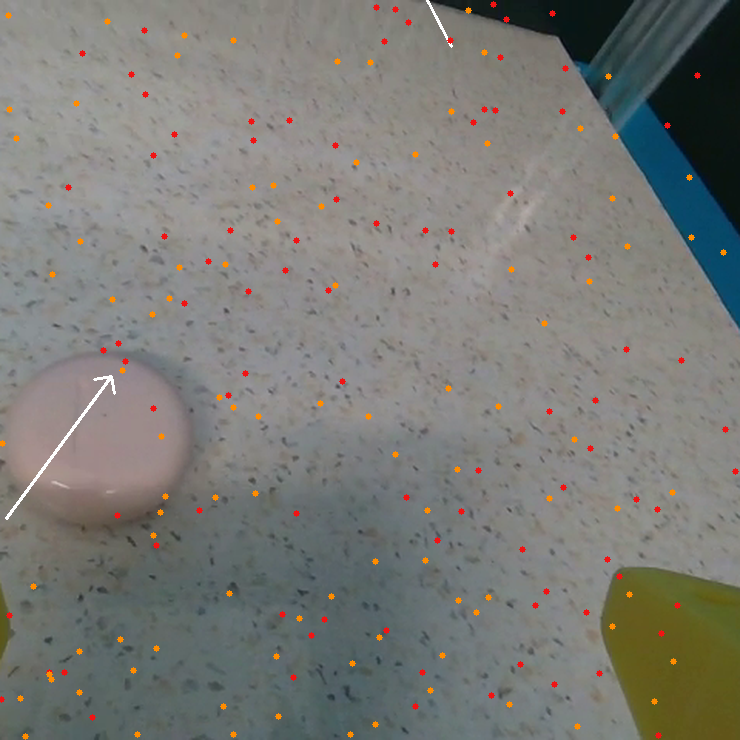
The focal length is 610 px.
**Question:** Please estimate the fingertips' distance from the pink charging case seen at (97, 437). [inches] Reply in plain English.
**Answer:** The pink charging case seen at (97, 437) lies roughly 3.3 inches from the fingertips.

